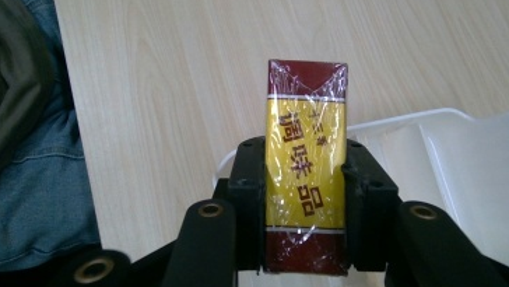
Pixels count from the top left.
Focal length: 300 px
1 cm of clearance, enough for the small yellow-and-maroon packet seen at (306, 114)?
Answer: no
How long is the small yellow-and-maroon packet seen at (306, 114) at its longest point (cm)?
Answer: 6.1
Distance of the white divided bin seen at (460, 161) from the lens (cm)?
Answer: 28.5
